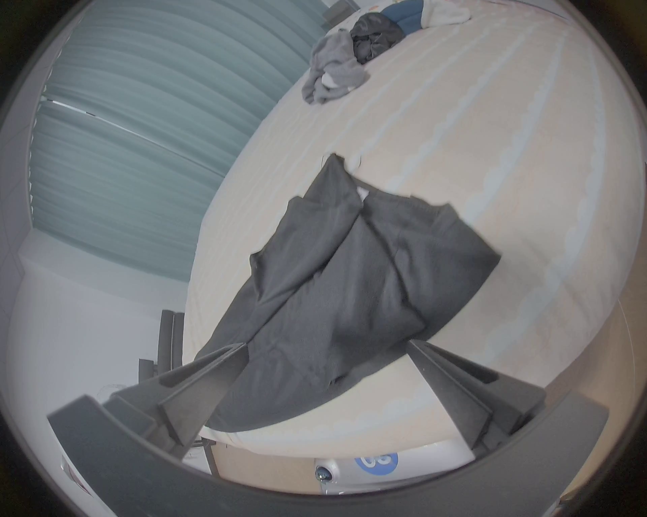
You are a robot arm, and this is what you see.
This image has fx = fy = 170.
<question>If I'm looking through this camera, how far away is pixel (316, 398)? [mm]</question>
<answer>145mm.</answer>
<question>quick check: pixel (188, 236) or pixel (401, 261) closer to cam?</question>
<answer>Pixel (401, 261).</answer>
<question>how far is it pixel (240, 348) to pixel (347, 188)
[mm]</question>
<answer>191mm.</answer>
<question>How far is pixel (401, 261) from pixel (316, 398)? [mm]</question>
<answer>154mm.</answer>
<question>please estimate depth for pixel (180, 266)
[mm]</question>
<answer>1922mm.</answer>
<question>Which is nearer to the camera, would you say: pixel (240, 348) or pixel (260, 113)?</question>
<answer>Pixel (240, 348).</answer>
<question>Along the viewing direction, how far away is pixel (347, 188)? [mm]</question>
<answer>199mm.</answer>
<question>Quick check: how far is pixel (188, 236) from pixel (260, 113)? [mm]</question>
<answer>1496mm.</answer>
